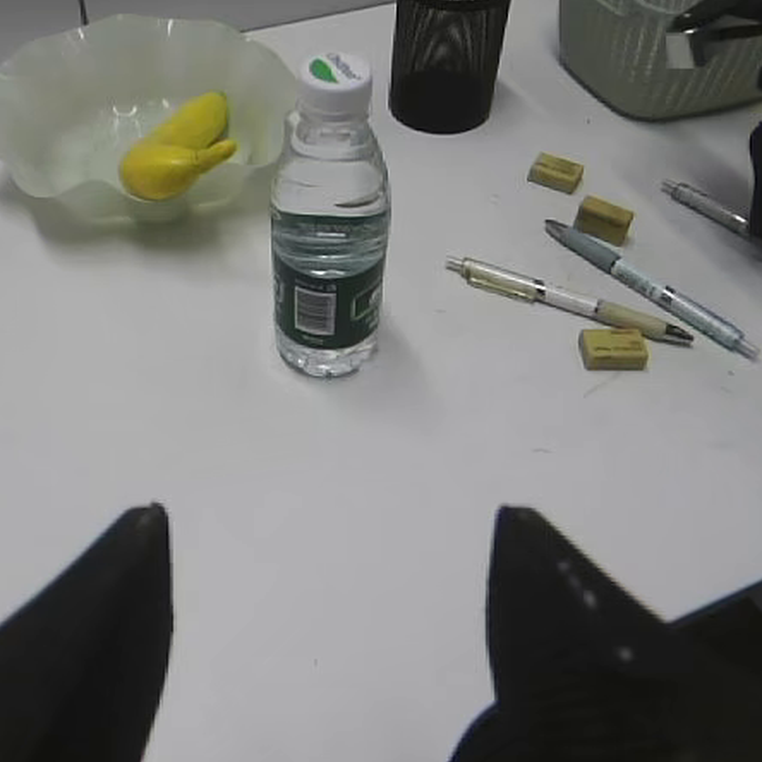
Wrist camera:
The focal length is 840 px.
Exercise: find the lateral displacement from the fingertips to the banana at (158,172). The lateral move that lines the hand up with the banana at (158,172) is 90mm left.
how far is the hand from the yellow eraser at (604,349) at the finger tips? From the fingertips, the distance to the yellow eraser at (604,349) comes to 384mm.
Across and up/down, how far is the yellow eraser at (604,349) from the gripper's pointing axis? Aligning the claw with the yellow eraser at (604,349) in the end effector's frame takes 158mm right and 97mm down.
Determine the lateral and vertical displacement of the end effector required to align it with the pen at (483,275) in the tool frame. Aligning the claw with the pen at (483,275) in gripper coordinates takes 99mm right and 72mm down.
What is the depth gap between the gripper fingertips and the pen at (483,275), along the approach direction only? Projected onto the approach axis, the distance from the fingertips to the pen at (483,275) comes to 392mm.
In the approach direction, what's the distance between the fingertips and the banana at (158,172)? The forward distance from the fingertips along the tool axis to the banana at (158,172) is 377mm.
